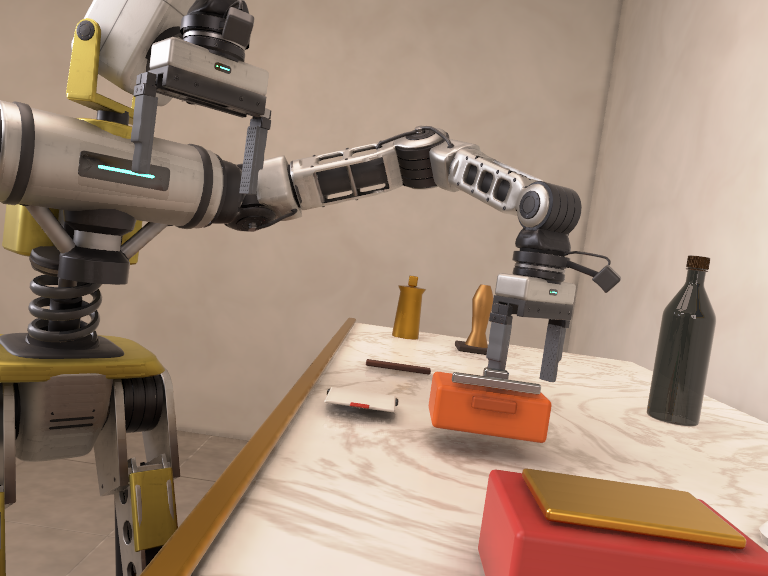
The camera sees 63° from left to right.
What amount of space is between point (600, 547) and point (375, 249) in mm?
2920

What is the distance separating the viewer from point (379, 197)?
10.606ft

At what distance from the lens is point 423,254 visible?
3242mm

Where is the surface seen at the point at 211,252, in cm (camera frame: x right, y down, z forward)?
(-90.8, -18.7, 326.7)

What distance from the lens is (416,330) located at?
1635mm

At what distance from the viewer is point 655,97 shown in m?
2.532

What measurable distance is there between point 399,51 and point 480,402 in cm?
284.5

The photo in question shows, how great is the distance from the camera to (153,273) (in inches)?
129.12

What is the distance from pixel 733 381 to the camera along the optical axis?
1.684m

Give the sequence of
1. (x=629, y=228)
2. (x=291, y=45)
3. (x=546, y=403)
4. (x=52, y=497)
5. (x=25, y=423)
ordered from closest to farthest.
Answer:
(x=546, y=403)
(x=25, y=423)
(x=52, y=497)
(x=629, y=228)
(x=291, y=45)

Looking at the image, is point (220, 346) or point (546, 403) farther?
point (220, 346)

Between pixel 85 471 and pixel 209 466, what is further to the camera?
pixel 209 466

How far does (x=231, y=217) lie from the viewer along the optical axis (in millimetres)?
968

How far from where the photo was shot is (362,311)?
3265mm

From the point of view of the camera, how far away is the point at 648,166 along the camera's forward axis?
8.209 feet

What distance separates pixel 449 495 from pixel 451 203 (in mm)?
2746

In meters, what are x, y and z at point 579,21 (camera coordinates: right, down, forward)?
(0.997, -1.359, 3.165)

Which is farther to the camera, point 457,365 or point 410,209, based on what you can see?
point 410,209

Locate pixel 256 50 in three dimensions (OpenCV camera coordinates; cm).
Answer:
(-65.9, -122.8, 320.9)

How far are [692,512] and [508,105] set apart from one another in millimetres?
3031

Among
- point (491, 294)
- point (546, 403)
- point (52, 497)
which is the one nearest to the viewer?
point (546, 403)

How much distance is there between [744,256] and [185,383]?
2665mm

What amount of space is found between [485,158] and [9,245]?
697 millimetres
